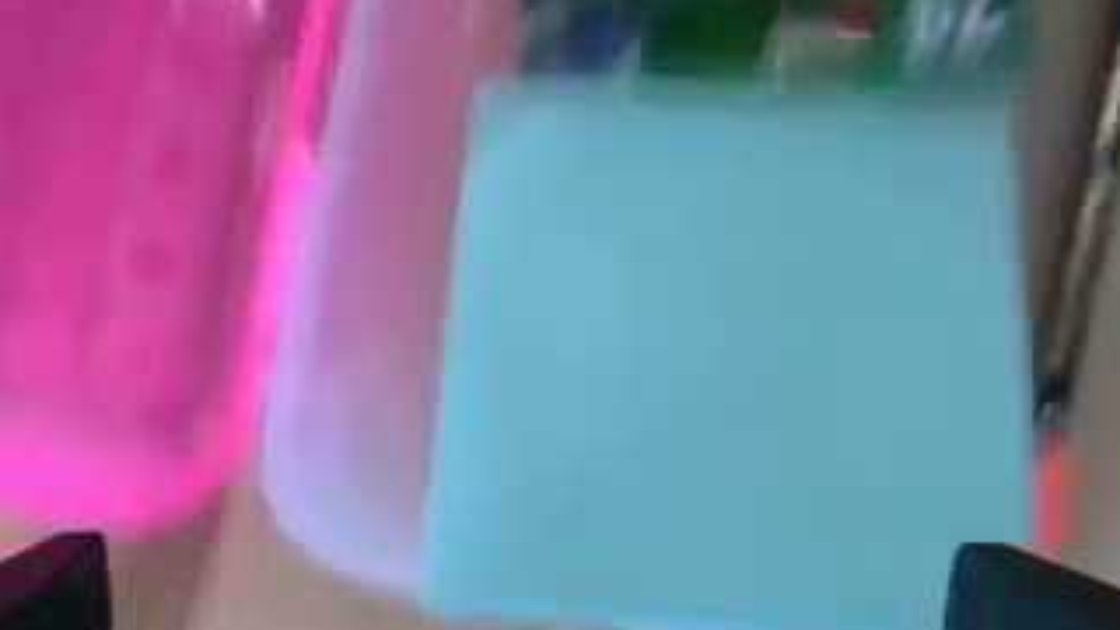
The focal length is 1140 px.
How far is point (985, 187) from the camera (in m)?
0.148
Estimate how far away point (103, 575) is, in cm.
10.5
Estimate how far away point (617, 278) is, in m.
0.150
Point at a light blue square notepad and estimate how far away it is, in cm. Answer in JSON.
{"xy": [736, 442], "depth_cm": 14.4}
